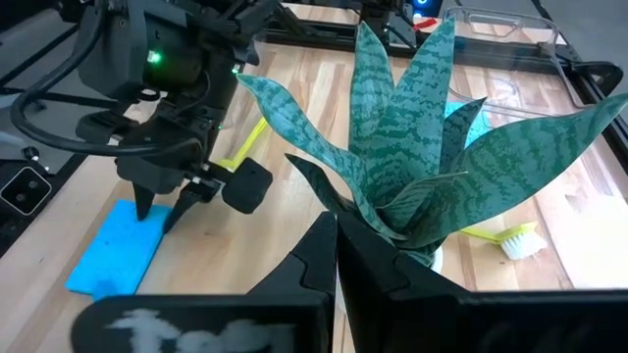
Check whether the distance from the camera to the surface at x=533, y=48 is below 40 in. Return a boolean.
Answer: true
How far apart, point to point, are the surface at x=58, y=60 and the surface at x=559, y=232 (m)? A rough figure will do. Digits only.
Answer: 2.72
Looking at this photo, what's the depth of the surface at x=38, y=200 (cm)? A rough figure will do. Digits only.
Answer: 36
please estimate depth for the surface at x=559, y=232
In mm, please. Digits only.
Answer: 370
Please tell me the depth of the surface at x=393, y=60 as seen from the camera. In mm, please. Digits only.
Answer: 596
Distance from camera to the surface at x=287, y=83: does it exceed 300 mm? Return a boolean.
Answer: true
